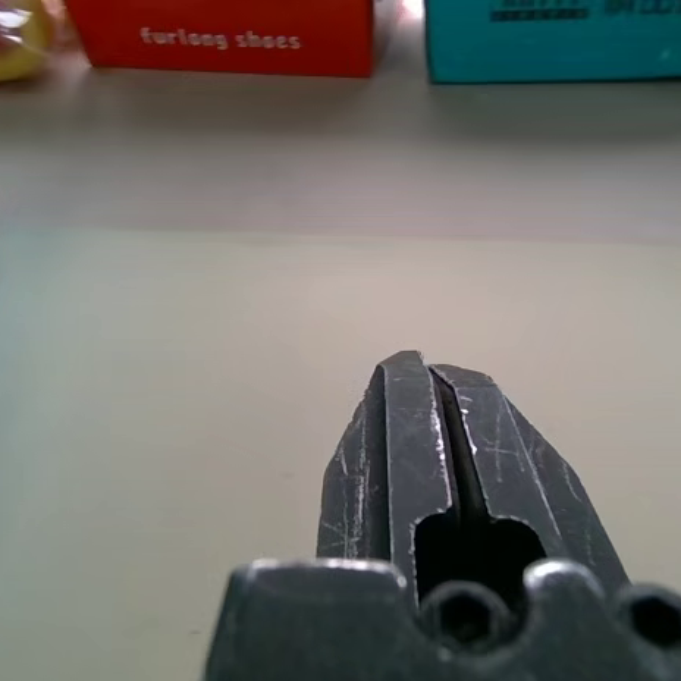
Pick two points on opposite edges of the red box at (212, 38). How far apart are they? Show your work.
Physical size ≈ 13.8 cm
Endpoints: (81, 38), (372, 38)
Size in pixels = 372 − 81 = 291 px
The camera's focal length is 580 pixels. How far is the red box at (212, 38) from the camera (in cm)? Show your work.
Depth = focal length × physical size / size in pixels = 580 × 13.8 / 291 = 27.5 cm
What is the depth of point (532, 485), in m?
0.065
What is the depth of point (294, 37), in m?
0.264
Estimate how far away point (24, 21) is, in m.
0.256
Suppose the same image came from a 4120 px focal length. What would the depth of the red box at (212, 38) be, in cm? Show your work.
Depth = focal length × physical size / size in pixels = 4120 × 13.8 / 291 = 195.4 cm
